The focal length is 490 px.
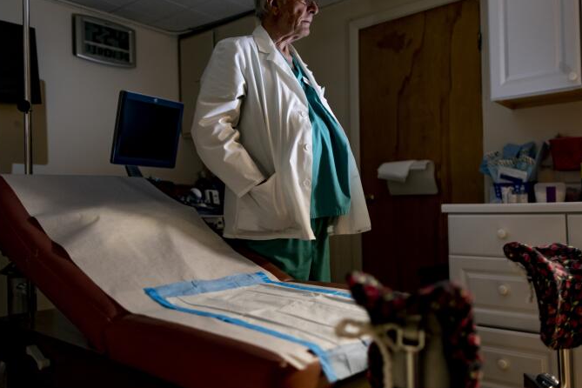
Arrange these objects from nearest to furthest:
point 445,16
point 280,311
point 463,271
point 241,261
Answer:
point 280,311, point 241,261, point 463,271, point 445,16

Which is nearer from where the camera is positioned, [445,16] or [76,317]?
[76,317]

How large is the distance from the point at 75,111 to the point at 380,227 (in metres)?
2.03

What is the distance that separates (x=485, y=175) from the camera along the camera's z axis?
2.55 meters

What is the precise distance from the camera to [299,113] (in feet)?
4.95

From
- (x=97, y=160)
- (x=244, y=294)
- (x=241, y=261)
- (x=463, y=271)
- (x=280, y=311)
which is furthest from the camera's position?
(x=97, y=160)

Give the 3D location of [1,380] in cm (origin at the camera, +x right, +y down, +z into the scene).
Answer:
(-83, 54, 139)

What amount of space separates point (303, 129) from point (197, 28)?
97.3 inches

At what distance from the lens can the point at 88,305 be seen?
1.06 metres

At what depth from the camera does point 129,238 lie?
1.34 m

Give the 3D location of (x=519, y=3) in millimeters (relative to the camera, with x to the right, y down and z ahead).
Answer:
(992, -830, 2170)

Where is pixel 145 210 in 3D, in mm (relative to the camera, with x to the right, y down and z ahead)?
(-449, 52, 1507)

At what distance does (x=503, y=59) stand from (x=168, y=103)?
4.85ft

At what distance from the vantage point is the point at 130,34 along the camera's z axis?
3.39 meters

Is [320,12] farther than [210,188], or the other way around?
[320,12]

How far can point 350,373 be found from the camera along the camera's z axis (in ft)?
2.79

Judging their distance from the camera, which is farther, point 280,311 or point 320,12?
point 320,12

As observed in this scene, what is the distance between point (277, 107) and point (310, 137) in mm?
136

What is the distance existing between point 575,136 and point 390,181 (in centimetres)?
94

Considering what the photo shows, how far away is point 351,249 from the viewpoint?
3066 mm

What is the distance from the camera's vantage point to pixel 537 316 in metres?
1.83

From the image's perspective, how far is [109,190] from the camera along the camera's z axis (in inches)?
65.2

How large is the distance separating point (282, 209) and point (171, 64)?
2660mm
